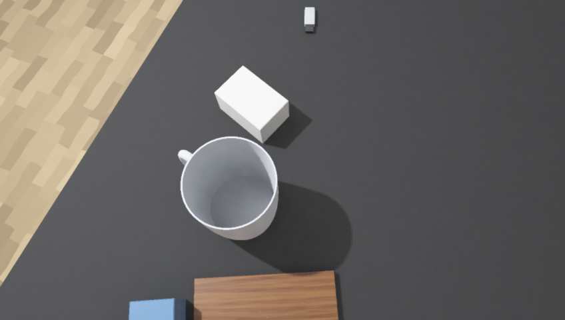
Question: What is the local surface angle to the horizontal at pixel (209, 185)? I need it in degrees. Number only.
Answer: 84

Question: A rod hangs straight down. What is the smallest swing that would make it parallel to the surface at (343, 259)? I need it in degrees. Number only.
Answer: 90

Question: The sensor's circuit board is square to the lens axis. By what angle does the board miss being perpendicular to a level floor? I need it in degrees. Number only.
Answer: 70

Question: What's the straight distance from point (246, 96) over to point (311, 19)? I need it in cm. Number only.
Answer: 17.6

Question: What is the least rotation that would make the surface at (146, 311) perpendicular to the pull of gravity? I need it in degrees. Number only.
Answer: 0

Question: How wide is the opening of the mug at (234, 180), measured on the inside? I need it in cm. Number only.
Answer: 9.4

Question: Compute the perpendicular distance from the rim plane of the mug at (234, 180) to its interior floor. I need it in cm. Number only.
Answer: 11.3

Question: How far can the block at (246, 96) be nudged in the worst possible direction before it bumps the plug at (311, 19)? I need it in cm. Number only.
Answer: 11.8

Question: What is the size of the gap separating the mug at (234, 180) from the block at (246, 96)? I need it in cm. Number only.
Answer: 4.3

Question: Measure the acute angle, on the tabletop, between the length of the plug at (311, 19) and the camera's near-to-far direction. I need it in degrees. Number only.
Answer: 7

